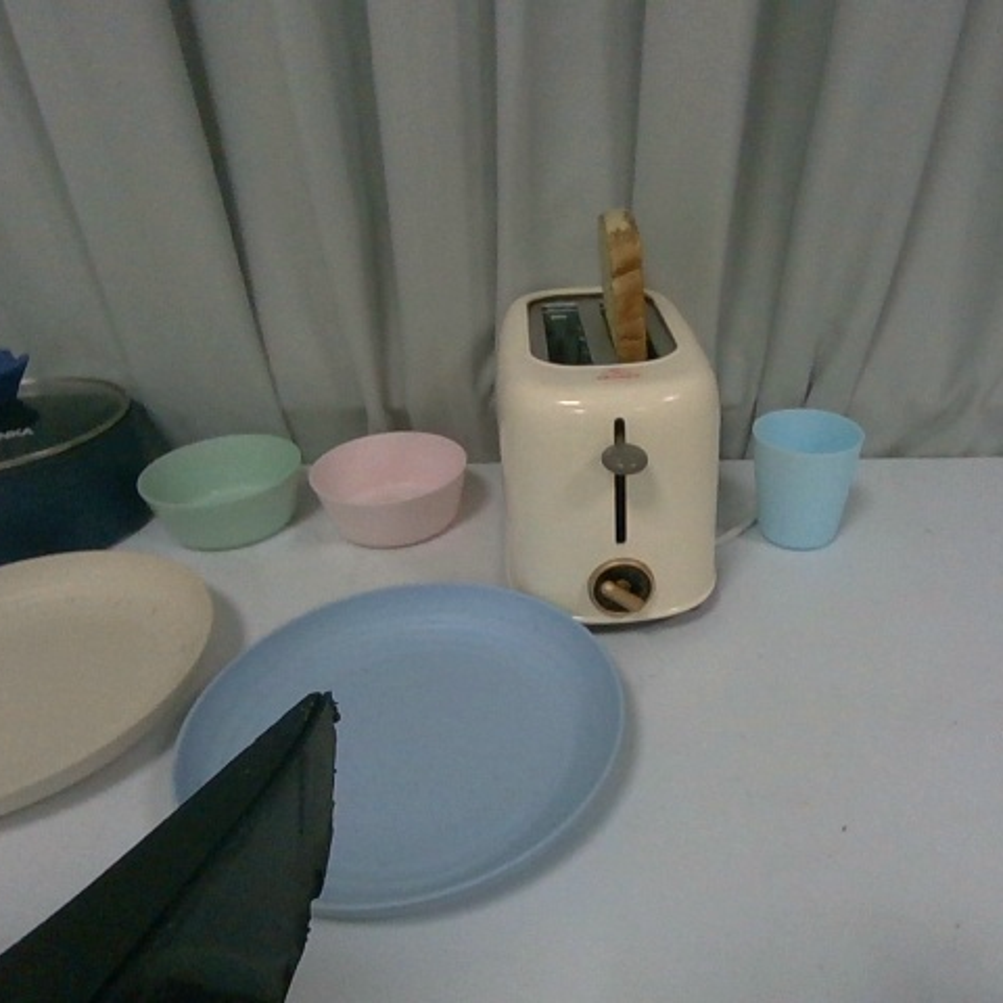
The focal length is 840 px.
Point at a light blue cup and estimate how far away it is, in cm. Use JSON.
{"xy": [820, 469], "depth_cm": 56.0}
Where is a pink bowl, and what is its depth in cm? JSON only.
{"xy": [393, 469], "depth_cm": 67.9}
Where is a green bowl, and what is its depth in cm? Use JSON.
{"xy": [193, 479], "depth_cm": 66.0}
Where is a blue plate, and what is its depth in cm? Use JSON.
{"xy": [477, 694], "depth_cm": 47.6}
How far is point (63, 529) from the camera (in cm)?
59.4
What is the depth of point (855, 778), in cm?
42.2
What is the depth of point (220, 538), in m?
0.61
